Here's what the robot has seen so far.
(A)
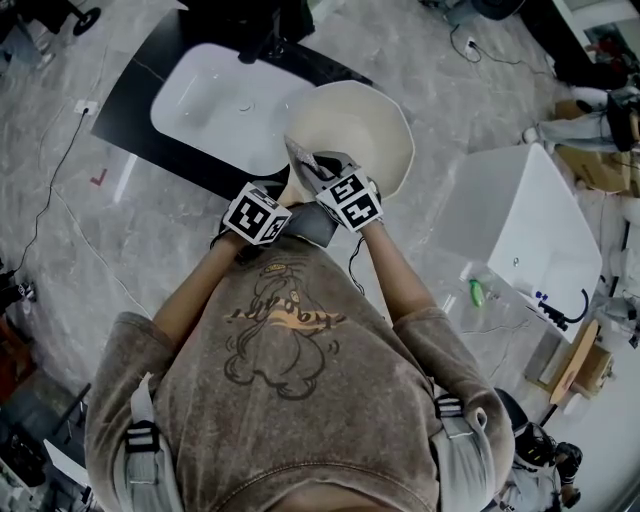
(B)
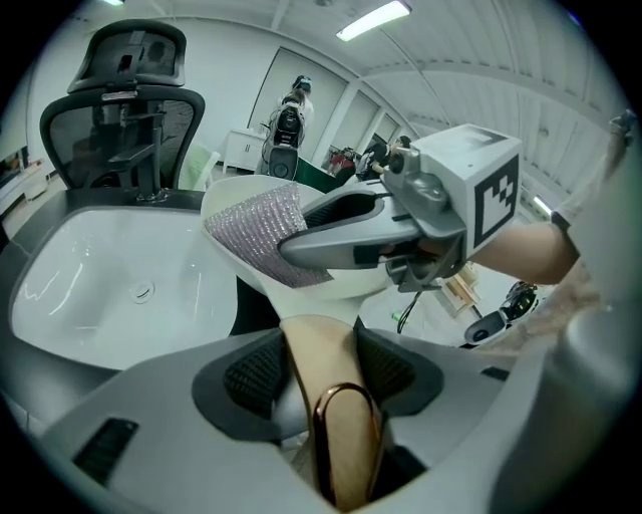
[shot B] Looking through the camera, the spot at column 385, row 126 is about 295.8 centimeters away.
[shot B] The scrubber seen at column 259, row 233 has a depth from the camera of 10.8 centimeters.
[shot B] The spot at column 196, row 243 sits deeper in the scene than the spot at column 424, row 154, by 14.6 centimeters.
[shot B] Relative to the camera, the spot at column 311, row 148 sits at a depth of 299.0 centimeters.
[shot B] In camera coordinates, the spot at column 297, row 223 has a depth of 11.4 centimeters.
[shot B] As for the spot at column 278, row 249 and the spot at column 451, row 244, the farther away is the spot at column 278, row 249.
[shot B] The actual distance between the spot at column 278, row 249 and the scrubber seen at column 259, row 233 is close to 1.9 centimeters.
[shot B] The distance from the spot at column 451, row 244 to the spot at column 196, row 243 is 34.3 centimeters.
